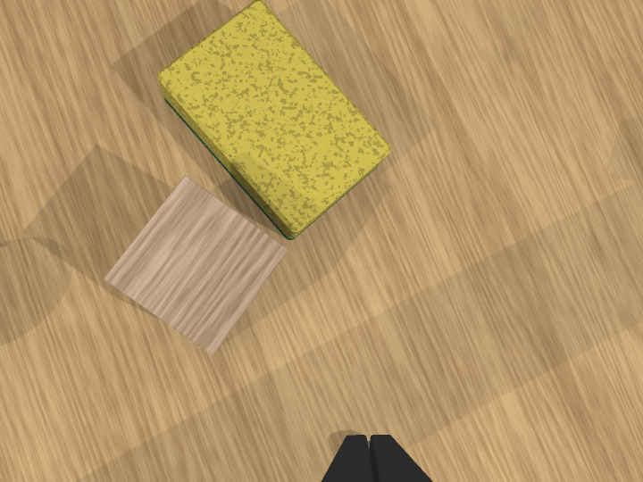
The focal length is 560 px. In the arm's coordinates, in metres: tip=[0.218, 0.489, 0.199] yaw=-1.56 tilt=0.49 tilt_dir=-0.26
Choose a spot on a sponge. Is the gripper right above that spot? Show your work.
Sponge: pixel (272, 118)
Spot straight below the gripper: (300, 382)
Gap right in the image ~ -0.016 m
Gap up in the image ~ 0.122 m
Image right, in the arm's axes = (cos(yaw), sin(yaw)) = (cos(-1.56), sin(-1.56)) = (0.011, -1.000)
Image up, in the arm's axes = (-sin(yaw), cos(yaw)) = (1.000, 0.011)
Move = gap right * image right + gap up * image up = -0.016 * (0.011, -1.000) + 0.122 * (1.000, 0.011) = (0.122, 0.017) m
Target = tip + move = (0.218, 0.489) + (0.122, 0.017) = (0.340, 0.506) m
Length of the move = sqrt(0.122**2 + 0.017**2) = 0.123 m
Lined up (within 0.02 m)? 0.123 >= 0.02, so no
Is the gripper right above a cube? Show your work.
Cube: pixel (196, 265)
Spot straight below the gripper: (300, 382)
Gap right in the image ~ -0.046 m
Gap up in the image ~ 0.053 m
Image right, in the arm's axes = (cos(yaw), sin(yaw)) = (cos(-1.56), sin(-1.56)) = (0.011, -1.000)
Image up, in the arm's axes = (-sin(yaw), cos(yaw)) = (1.000, 0.011)
Move = gap right * image right + gap up * image up = -0.046 * (0.011, -1.000) + 0.053 * (1.000, 0.011) = (0.052, 0.047) m
Target = tip + move = (0.218, 0.489) + (0.052, 0.047) = (0.270, 0.536) m
Length of the move = sqrt(0.052**2 + 0.047**2) = 0.070 m
Lined up (within 0.02 m)? 0.070 >= 0.02, so no
